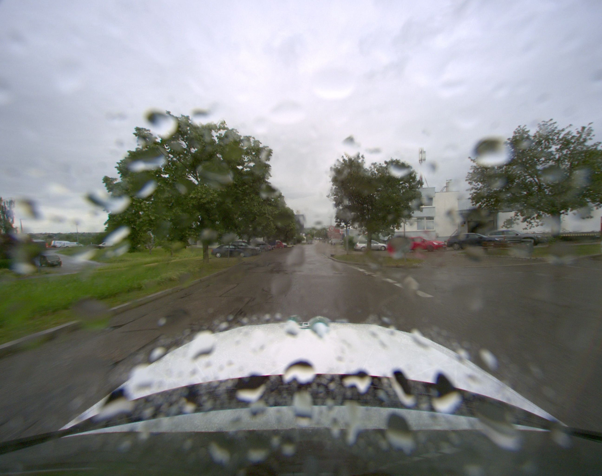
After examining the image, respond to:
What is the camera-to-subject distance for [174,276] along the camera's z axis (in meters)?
8.45

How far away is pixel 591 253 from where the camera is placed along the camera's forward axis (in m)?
10.8

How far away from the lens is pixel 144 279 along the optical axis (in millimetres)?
7294

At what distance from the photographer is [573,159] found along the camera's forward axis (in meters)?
12.6

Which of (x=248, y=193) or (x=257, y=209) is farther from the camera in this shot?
(x=257, y=209)

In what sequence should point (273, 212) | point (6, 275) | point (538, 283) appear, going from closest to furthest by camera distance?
1. point (538, 283)
2. point (273, 212)
3. point (6, 275)

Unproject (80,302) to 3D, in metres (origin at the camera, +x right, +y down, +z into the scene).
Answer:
(-5.29, 1.54, 5.30)

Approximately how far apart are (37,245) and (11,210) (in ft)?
37.5

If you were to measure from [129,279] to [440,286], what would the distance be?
32.7 feet

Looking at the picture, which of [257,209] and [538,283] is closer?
[538,283]

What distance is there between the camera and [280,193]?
4302 centimetres

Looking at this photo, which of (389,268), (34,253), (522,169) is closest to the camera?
(389,268)

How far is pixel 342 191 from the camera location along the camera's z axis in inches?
598

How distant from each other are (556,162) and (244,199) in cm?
1719

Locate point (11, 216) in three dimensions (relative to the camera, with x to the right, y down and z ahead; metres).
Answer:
(-52.77, -3.60, 40.54)

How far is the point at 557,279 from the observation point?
692 cm

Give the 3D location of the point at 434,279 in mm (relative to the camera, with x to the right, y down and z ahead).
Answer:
(4438, 1459, 7731)

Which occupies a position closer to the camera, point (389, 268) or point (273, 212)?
point (389, 268)

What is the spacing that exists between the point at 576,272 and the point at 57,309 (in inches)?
590

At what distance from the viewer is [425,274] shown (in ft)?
28.8

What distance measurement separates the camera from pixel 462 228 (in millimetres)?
31500

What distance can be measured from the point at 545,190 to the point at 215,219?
20.9m

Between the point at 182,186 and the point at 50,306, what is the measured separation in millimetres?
8621
